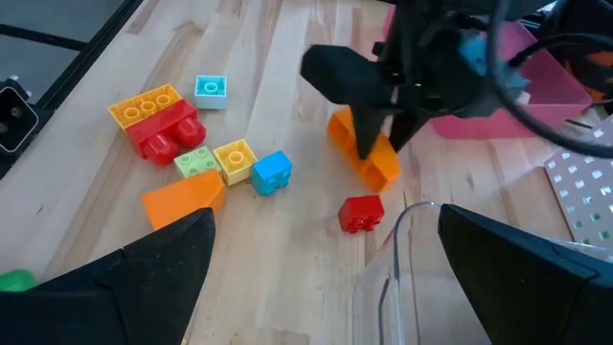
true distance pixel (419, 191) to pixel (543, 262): 28 centimeters.
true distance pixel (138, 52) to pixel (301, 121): 21 centimeters.
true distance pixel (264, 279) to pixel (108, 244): 13 centimeters.
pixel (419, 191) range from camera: 33 centimeters.
